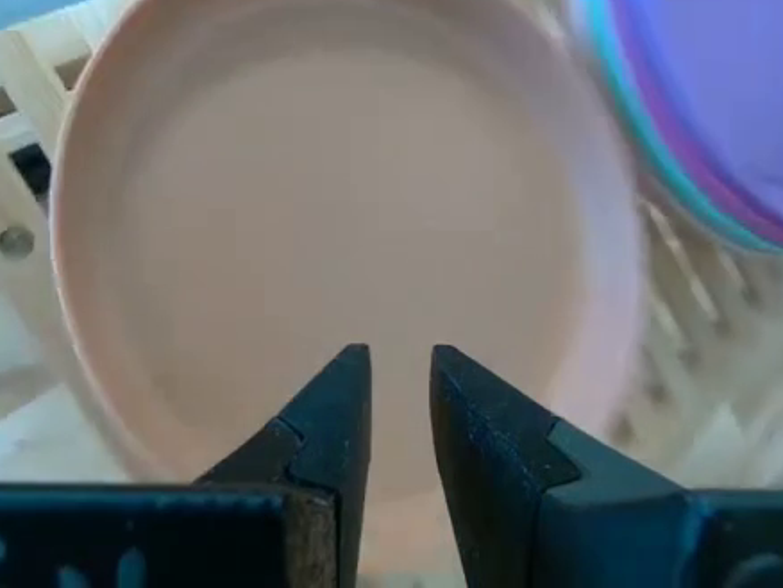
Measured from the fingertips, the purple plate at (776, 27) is 26.7 centimetres away.
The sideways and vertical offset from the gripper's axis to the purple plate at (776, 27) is 18.0 centimetres right and 7.1 centimetres up.
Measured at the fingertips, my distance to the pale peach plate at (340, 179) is 9.4 centimetres.
